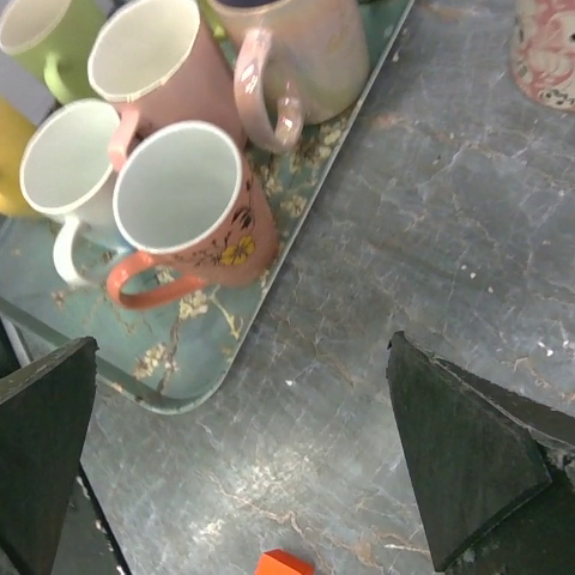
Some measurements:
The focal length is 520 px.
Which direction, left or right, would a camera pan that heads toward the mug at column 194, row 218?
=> left
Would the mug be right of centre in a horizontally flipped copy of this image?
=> yes
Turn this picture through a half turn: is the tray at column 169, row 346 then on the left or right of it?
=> right
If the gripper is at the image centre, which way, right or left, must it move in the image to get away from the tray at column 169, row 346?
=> right
